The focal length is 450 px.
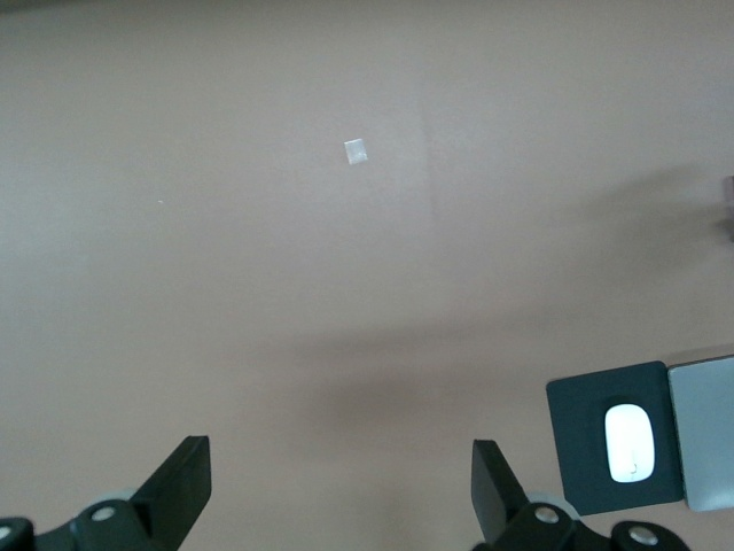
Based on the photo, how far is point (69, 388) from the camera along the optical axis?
2.154ft

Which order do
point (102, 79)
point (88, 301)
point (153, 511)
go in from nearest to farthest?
point (153, 511)
point (102, 79)
point (88, 301)

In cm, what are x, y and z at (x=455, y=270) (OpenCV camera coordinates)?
(11.5, -1.4, 60.0)

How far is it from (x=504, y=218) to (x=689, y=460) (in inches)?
16.34

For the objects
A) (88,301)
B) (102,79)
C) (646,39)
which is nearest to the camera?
(646,39)

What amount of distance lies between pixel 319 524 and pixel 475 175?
1.801 ft

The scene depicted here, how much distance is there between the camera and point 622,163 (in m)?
0.570

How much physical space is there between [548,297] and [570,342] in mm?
69

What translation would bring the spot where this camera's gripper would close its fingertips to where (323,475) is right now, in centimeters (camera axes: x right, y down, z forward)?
(-5.8, 22.3, 48.3)

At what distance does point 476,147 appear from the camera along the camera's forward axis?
0.579 m

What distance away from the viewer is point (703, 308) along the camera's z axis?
23.01 inches

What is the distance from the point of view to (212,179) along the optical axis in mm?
606

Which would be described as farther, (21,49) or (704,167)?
(21,49)

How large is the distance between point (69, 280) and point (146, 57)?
1.084 ft

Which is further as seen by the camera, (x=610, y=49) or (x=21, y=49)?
(x=21, y=49)

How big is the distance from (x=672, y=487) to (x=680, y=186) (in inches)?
16.13

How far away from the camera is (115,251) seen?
24.68 inches

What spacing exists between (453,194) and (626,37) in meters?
0.286

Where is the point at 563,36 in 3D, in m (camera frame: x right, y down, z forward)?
(0.243, -0.308, 0.555)

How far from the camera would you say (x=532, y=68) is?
0.562m

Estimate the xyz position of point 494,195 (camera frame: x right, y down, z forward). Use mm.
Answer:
(164, -112, 585)

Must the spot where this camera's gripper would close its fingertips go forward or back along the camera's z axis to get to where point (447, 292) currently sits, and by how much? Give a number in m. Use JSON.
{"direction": "forward", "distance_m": 0.439}

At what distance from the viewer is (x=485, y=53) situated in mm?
564

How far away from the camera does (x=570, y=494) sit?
2.035 feet

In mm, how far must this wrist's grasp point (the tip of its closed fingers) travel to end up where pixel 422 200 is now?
466

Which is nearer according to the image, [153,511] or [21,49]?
[153,511]

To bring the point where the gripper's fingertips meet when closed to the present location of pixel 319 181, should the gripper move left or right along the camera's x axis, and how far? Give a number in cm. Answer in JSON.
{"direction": "left", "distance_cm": 5.9}
